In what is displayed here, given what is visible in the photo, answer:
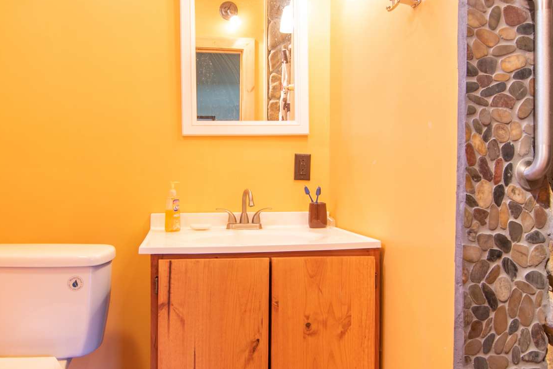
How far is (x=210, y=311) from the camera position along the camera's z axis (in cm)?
124

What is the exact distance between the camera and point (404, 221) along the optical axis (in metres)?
1.22

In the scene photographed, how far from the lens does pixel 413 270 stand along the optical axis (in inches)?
46.4

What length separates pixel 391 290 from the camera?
131 centimetres

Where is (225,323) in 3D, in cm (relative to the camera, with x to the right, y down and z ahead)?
(-17, 44, 124)

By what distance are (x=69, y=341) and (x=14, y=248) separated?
0.38 meters

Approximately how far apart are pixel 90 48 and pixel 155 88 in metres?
0.32

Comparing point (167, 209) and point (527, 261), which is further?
point (167, 209)

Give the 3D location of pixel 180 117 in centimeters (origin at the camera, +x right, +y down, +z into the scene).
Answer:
(-43, -30, 169)

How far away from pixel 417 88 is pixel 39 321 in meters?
1.43

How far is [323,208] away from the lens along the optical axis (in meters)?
1.72

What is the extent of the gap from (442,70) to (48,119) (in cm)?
152

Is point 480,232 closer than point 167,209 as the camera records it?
Yes

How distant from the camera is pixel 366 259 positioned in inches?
51.3

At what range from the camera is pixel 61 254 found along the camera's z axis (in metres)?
1.29

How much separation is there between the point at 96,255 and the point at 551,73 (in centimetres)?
141

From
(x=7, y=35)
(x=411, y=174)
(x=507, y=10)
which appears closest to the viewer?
(x=507, y=10)

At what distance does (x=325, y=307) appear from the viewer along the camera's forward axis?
1.29m

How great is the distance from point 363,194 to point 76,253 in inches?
41.5

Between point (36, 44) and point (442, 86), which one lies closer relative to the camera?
point (442, 86)

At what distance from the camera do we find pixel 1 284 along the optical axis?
126 centimetres

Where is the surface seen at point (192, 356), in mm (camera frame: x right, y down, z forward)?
(-271, 542, 1228)

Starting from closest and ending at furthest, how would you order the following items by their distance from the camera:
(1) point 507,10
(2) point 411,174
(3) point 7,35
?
(1) point 507,10, (2) point 411,174, (3) point 7,35
